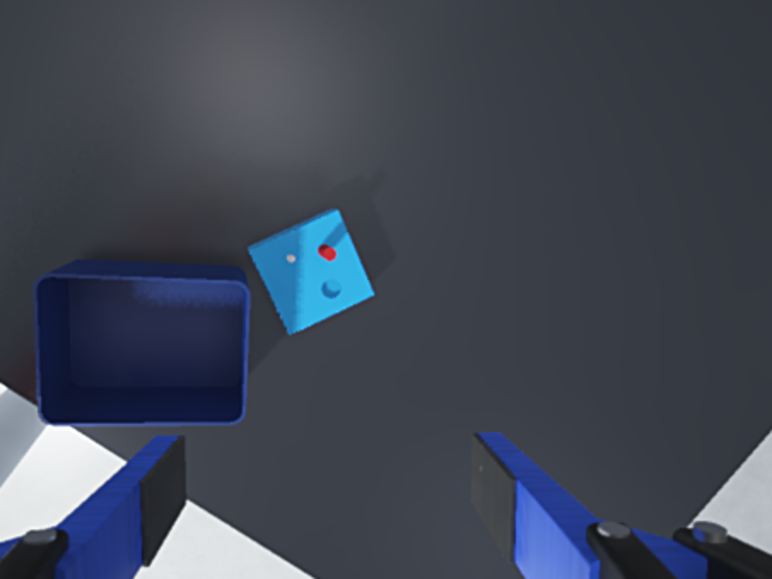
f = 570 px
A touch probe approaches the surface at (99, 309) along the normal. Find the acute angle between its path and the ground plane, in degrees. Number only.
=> 90
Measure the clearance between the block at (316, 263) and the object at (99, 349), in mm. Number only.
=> 11
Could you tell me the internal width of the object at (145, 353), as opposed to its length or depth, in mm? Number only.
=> 101
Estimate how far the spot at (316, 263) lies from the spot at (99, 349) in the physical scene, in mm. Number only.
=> 188
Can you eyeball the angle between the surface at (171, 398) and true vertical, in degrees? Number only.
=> 0
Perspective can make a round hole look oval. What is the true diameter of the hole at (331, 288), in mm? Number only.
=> 16
